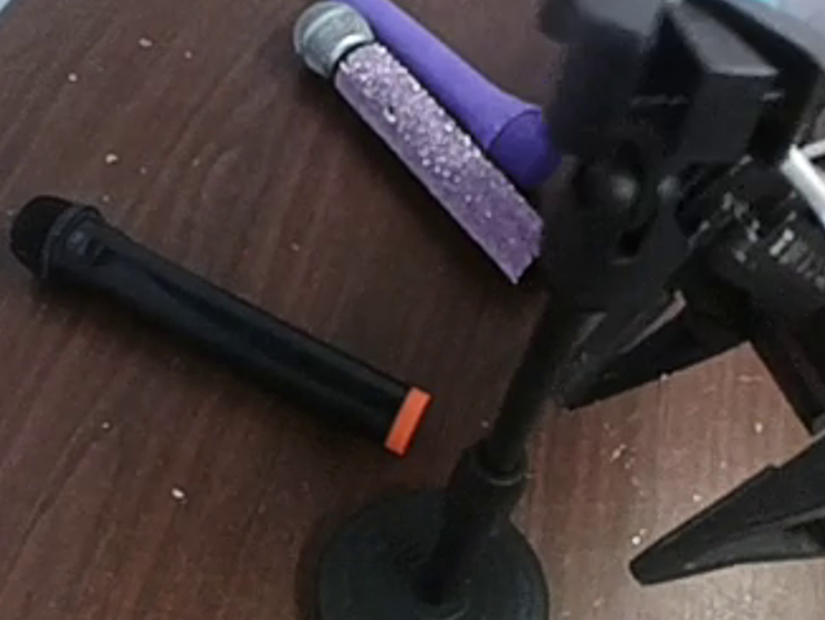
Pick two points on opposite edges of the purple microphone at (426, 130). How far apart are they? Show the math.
Actual size ~ 3.9 cm
Opposite edges: (400, 155), (446, 112)
Size in pixels = sqrt((446 - 400)**2 + (155 - 112)**2) = 63 px
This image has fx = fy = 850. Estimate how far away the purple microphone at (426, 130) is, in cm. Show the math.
Distance = focal length * actual size / size in pixels = 850 * 3.9 / 63 = 52.6 cm
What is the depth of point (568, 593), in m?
0.40
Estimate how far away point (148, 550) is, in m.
0.38
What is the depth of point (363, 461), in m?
0.42
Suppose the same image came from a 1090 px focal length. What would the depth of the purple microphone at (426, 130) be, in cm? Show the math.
Distance = focal length * actual size / size in pixels = 1090 * 3.9 / 63 = 67.5 cm
